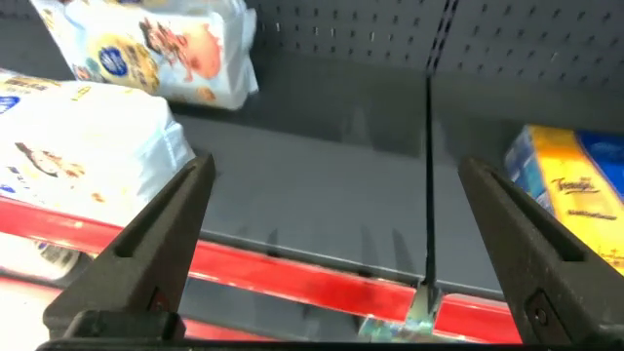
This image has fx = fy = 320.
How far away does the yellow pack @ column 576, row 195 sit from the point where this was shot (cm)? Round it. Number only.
25

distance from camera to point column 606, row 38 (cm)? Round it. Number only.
37

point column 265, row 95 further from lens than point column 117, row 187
yes

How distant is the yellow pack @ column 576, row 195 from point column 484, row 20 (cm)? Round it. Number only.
24

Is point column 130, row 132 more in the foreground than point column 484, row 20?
yes

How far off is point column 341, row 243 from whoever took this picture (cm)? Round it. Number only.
28

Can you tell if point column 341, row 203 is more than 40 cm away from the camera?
no

